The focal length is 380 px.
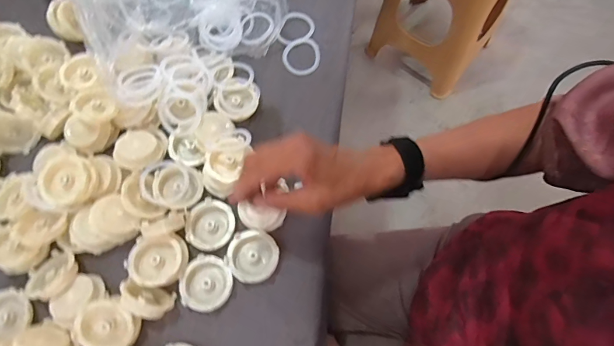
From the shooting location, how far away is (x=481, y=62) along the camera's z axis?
1428 mm

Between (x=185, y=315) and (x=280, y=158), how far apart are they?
0.220 m

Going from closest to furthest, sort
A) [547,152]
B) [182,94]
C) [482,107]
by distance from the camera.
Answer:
[547,152] < [182,94] < [482,107]

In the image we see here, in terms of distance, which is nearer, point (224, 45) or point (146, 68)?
point (146, 68)

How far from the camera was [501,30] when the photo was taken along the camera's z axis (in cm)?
145.7

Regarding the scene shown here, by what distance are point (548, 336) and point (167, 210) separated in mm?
395

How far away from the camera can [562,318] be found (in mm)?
238

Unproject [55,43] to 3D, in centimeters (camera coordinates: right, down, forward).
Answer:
(-36.0, -18.5, 54.8)

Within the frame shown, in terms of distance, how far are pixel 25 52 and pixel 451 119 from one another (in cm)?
120.1

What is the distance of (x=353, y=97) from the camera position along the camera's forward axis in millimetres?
1364

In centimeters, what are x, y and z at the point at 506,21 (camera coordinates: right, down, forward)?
(76.2, -57.7, 146.1)

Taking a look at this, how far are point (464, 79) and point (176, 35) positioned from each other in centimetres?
116.1

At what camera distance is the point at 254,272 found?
43.9cm

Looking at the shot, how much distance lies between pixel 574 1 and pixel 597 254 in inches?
69.54

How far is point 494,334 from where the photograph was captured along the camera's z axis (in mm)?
305

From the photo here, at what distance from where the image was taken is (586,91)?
13.61 inches

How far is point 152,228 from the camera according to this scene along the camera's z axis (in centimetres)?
43.6

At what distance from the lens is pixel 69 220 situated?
0.452 m

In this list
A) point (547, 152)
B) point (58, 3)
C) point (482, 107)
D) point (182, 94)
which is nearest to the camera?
point (547, 152)

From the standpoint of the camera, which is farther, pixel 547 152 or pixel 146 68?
pixel 146 68

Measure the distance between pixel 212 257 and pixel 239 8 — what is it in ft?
1.221

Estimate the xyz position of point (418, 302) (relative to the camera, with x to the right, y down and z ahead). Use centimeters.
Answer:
(14.3, 16.6, 49.1)

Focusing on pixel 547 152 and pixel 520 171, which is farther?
pixel 520 171
